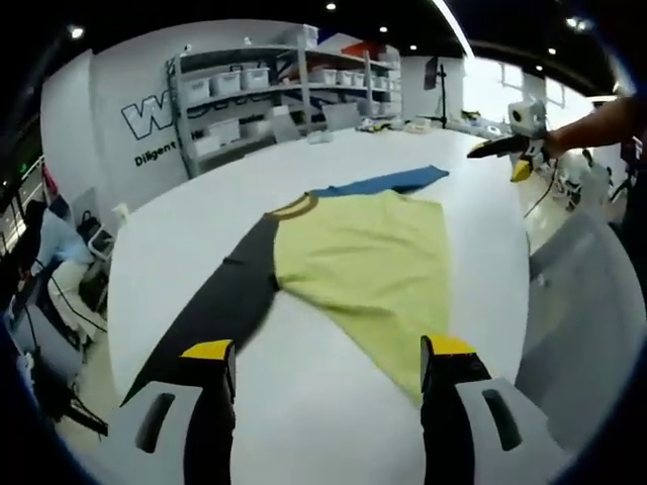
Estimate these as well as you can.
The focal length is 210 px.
From the camera, how far is point [167, 185]?
A. 1.90 metres B. 0.40 metres C. 0.67 metres D. 1.13 metres
=> A
Which is the more distant of point [371, 118] and point [399, 348]?
A. point [371, 118] B. point [399, 348]
=> A
Point [213, 92] further away than point [404, 372]?
A. Yes B. No
=> A
Which is the more distant of point [313, 127] and point [324, 354]?
A. point [313, 127] B. point [324, 354]
=> A
